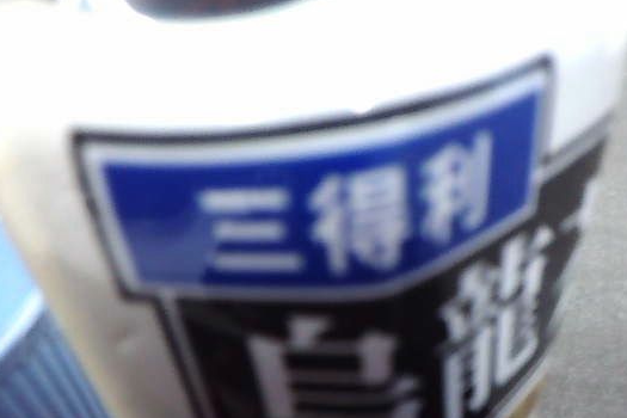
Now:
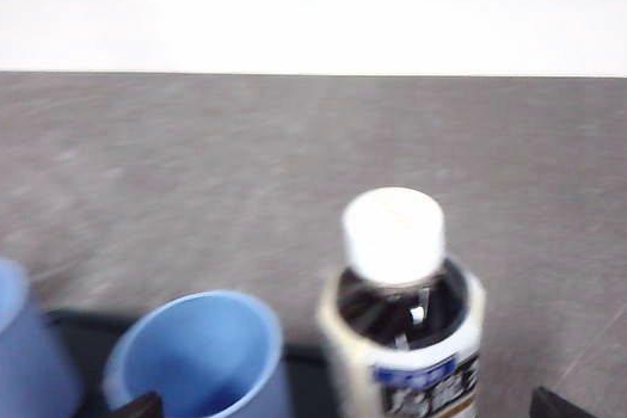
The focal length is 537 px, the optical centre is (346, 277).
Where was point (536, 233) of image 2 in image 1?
hidden
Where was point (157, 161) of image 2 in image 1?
hidden
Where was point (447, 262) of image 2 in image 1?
out of view
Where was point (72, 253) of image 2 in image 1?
out of view
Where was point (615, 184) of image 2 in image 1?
out of view
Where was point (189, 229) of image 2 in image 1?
hidden
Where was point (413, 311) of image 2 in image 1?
out of view
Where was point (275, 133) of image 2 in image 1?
hidden
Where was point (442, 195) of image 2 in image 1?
hidden
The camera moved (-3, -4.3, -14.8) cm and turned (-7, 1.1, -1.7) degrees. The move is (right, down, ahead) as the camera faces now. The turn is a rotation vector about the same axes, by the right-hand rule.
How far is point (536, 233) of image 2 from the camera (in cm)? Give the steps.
Match in image 1: hidden, so can't triangulate
Estimated depth ≈ 44.9 cm
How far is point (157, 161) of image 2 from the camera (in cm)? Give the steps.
Match in image 1: hidden, so can't triangulate
Estimated depth ≈ 58.5 cm
